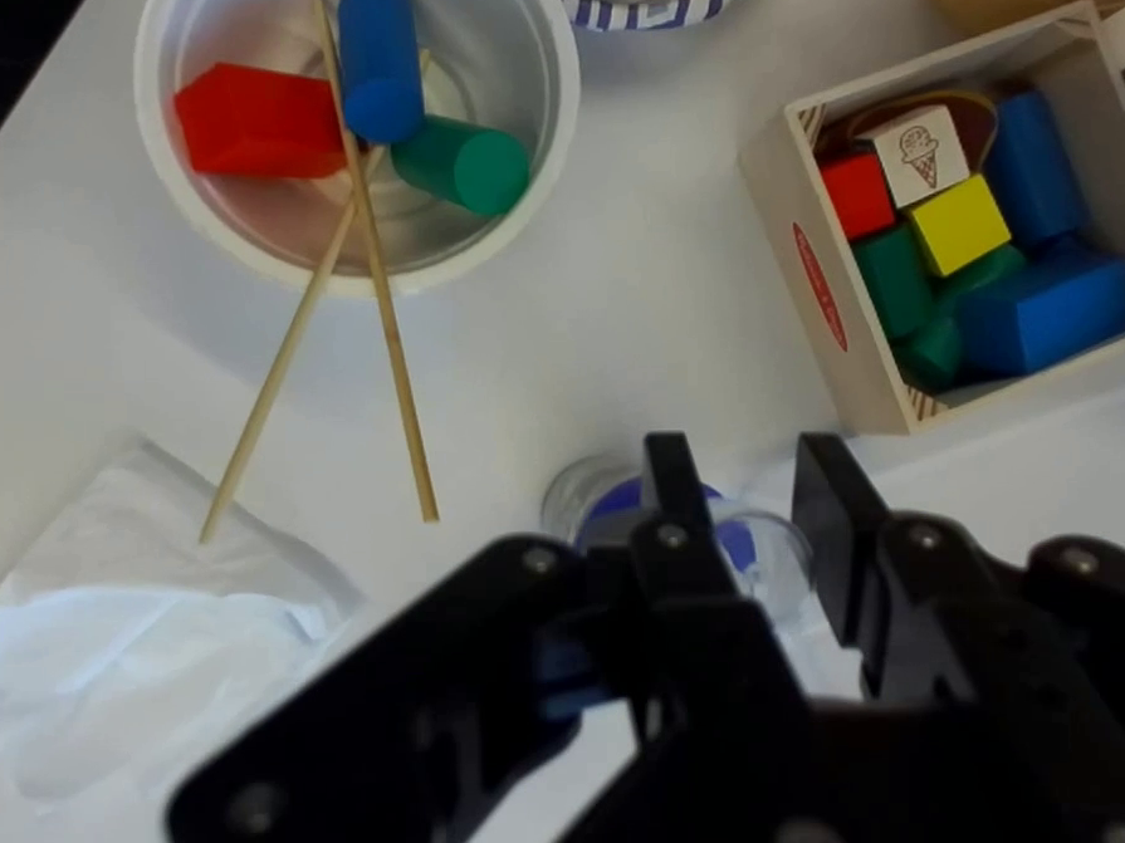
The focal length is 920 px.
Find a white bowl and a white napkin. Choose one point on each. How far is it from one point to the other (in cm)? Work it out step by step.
White bowl: pixel (229, 9), depth ≈ 34.4 cm
White napkin: pixel (150, 633), depth ≈ 35.4 cm
Offset across the image ≈ 23.8 cm
Depth offset = 35.4 − 34.4 = 1.0 cm
Distance = √(offset across the image² + depth offset²) = √(23.8² + 1.0²) = 23.8 cm
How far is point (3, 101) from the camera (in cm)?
104.5
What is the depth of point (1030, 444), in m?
0.404
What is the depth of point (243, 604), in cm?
35.4
